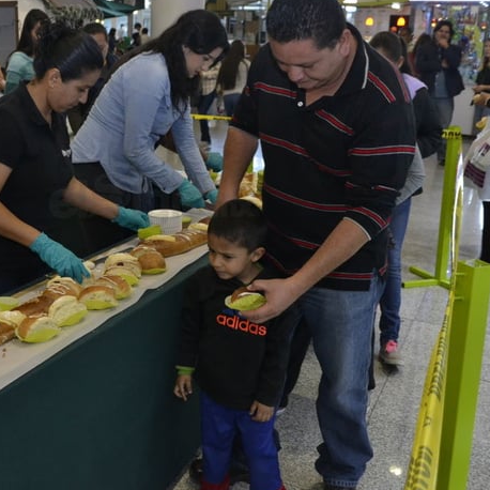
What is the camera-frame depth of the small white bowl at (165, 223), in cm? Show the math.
Edges: (149, 219), (183, 219)
Real size parallel to the image plane ≈ 13.7 cm
Size in pixels = 183 − 149 = 34 px
Focal length ≈ 620 px
Depth = focal length × real size / size in pixels = 620 × 13.7 / 34 = 249.8 cm
